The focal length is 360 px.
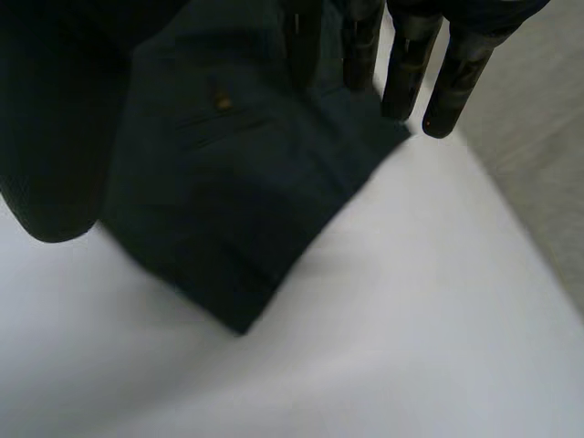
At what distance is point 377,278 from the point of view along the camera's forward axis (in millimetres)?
343

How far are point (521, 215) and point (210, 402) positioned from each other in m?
0.602

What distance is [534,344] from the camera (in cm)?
44.0

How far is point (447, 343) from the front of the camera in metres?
0.355

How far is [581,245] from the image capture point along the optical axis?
542mm

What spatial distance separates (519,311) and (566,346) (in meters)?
0.087

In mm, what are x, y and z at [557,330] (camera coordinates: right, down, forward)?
(364, 156, 482)

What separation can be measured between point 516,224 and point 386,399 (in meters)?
0.454

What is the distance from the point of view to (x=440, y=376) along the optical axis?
327mm

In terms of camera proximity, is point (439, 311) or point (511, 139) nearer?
point (439, 311)

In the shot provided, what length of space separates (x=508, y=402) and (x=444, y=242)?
6.99 inches

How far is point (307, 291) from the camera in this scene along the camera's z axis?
297 mm

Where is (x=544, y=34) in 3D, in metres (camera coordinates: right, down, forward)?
(0.425, -0.302, 0.592)

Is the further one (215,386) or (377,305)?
(377,305)

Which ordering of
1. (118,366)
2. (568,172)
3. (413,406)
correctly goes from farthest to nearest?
(568,172)
(413,406)
(118,366)

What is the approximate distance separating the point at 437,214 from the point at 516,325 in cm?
16.7

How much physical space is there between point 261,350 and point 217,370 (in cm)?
3.4

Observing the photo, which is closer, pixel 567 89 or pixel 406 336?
pixel 406 336

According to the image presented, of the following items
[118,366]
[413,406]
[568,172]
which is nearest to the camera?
[118,366]

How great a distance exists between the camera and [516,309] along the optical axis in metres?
0.458

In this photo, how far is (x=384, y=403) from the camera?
283 millimetres

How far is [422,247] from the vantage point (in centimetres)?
40.2

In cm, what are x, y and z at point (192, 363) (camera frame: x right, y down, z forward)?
(-6.1, 9.3, 22.5)
